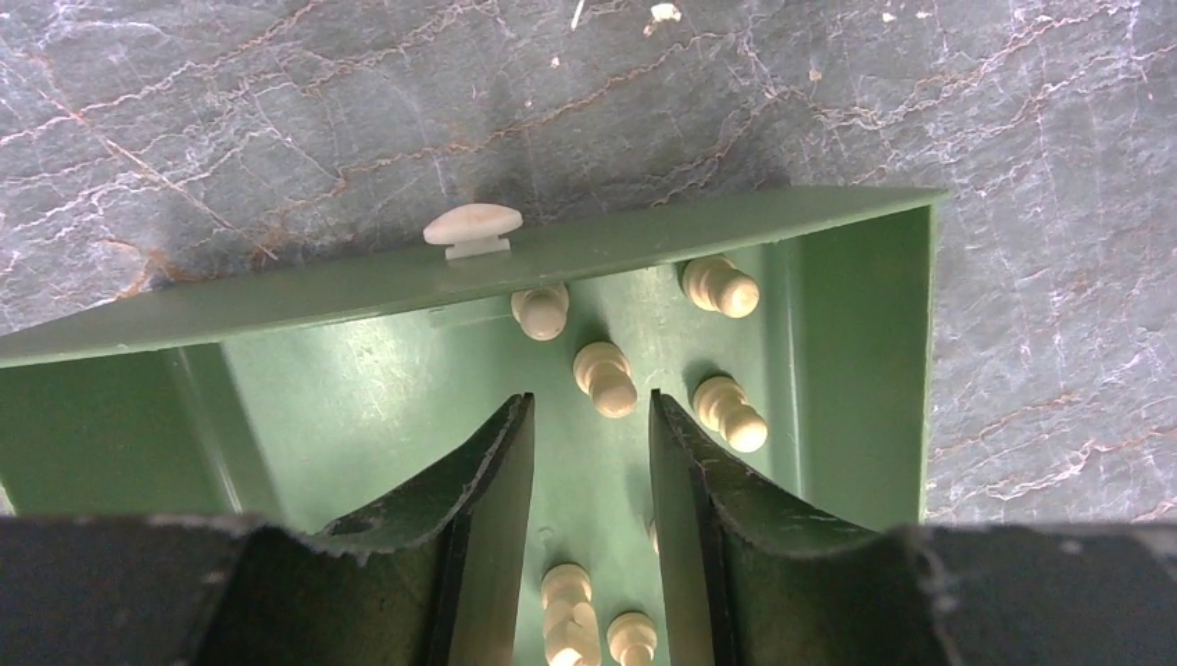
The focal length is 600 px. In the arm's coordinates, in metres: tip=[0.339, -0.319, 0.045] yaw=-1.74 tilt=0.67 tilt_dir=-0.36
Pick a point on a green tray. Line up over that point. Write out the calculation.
Green tray: pixel (267, 391)
Going straight down, the gripper lands at: (584, 392)
Offset right in the picture ≈ -0.088 m
Offset up in the picture ≈ -0.003 m
Picture right, in the arm's axes = (cos(yaw), sin(yaw)) = (cos(-1.74), sin(-1.74)) = (-0.168, -0.986)
Picture up, in the arm's axes = (-sin(yaw), cos(yaw)) = (0.986, -0.168)
Move = offset right * picture right + offset up * picture up = -0.088 * (-0.168, -0.986) + (-0.003) * (0.986, -0.168) = (0.012, 0.087) m
Target = tip + move = (0.339, -0.319) + (0.012, 0.087) = (0.351, -0.232) m
Distance to move = sqrt(0.012^2 + 0.087^2) = 0.088 m
Lined up already (within 0.02 m)? 0.088 >= 0.02, so no
